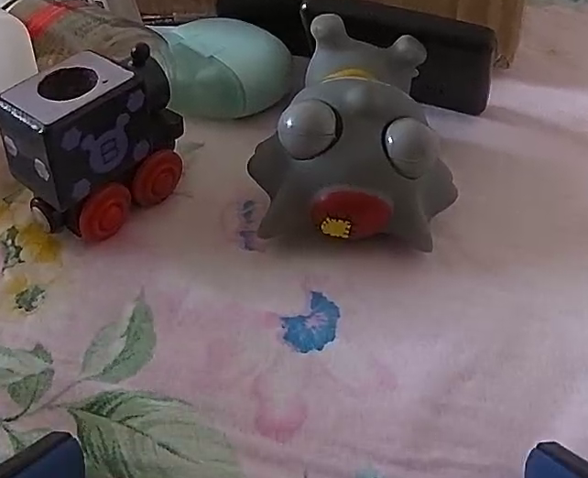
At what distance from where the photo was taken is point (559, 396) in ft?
0.523

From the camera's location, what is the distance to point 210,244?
0.660 feet

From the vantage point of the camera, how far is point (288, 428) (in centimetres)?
15.6

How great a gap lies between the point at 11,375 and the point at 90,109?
0.238 ft

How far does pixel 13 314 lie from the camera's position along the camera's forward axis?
0.181 metres

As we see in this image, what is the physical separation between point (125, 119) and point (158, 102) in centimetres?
1.6

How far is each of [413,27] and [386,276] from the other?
0.282 ft

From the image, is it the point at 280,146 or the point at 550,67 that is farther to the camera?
the point at 550,67

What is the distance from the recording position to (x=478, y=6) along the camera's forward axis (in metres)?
0.252

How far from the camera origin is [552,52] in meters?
0.290

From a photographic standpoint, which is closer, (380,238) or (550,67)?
(380,238)

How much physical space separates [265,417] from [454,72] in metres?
0.138

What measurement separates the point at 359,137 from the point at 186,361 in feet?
0.244

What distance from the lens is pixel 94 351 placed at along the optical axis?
172mm

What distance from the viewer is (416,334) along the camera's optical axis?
176 mm

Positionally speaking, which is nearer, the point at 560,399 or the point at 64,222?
the point at 560,399

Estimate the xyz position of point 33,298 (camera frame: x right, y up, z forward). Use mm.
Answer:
(-75, -16, 185)

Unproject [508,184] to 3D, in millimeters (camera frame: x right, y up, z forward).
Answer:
(72, 19, 221)

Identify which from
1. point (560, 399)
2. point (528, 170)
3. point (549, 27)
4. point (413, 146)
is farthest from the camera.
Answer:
point (549, 27)

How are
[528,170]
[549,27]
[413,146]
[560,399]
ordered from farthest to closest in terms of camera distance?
1. [549,27]
2. [528,170]
3. [413,146]
4. [560,399]

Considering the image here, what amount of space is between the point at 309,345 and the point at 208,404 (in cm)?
3.1

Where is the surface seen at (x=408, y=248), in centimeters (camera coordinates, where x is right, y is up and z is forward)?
(3.3, -0.3, 19.9)

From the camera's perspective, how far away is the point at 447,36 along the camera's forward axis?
215 mm
